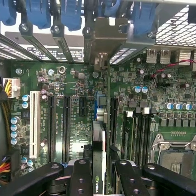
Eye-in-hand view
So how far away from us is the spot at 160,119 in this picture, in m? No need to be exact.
Looks like 0.22 meters.
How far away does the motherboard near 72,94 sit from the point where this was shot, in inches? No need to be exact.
8 inches.
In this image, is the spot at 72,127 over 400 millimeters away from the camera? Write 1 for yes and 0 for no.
0
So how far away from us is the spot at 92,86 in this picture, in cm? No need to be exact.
Somewhere near 21 centimeters.
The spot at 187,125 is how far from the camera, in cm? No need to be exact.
Its depth is about 23 centimeters.
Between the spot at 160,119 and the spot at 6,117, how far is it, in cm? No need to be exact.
About 20 centimeters, straight-line.
